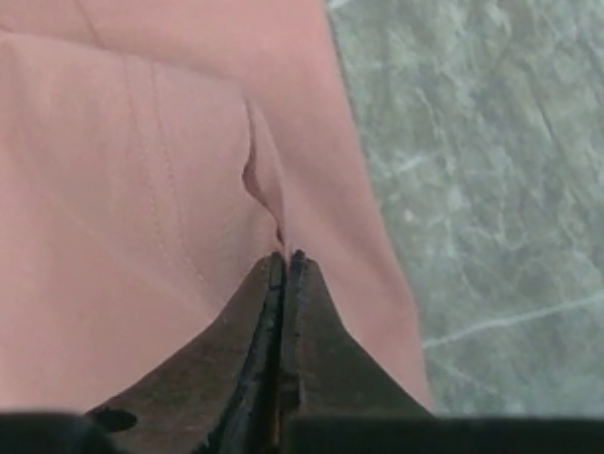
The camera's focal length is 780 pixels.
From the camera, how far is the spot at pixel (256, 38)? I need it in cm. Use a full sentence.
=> As far as I can tell, the spot at pixel (256, 38) is 25 cm from the camera.
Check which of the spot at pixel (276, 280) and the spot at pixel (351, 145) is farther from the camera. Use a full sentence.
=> Given the spot at pixel (276, 280) and the spot at pixel (351, 145), the farther one from the lens is the spot at pixel (351, 145).
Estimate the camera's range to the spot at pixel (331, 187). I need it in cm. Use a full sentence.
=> The picture puts the spot at pixel (331, 187) at a depth of 27 cm.
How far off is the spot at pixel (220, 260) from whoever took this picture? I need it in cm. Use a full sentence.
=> The range from the camera to the spot at pixel (220, 260) is 21 cm.
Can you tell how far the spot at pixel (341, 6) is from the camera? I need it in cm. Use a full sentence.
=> The spot at pixel (341, 6) sits 26 cm from the camera.
